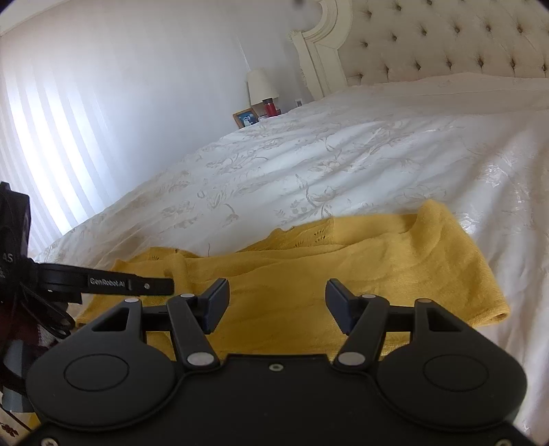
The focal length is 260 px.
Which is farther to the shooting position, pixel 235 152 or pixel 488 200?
pixel 235 152

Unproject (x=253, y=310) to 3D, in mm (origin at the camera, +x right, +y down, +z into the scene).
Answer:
(-21, 74, 212)

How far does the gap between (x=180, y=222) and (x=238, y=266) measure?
213 millimetres

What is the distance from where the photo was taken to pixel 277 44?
142.0 cm

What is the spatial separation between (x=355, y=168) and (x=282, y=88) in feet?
4.998

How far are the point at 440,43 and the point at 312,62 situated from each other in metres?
0.763

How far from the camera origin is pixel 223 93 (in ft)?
5.316

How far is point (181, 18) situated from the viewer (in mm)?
1264

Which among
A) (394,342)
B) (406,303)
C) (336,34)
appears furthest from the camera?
(336,34)

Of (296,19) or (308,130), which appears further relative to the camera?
(296,19)

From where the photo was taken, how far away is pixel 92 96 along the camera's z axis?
1074mm

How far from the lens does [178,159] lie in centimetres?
152.4

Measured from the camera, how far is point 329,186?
36.9cm

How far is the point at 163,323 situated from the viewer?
8.5 cm

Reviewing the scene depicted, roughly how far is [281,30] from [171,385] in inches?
72.02

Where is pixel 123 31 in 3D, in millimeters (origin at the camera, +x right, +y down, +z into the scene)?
(-997, -1246, 1056)

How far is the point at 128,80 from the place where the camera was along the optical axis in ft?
3.915

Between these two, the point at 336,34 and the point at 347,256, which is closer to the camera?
the point at 347,256

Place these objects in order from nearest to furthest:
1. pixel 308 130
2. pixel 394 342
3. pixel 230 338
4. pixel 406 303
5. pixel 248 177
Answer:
pixel 394 342, pixel 406 303, pixel 230 338, pixel 248 177, pixel 308 130

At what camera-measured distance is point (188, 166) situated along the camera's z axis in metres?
0.754

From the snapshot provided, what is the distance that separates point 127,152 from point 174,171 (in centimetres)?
82.6

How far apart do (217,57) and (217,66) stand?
0.074 meters

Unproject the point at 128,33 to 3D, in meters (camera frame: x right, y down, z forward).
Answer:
(-0.962, -1.232, 1.085)
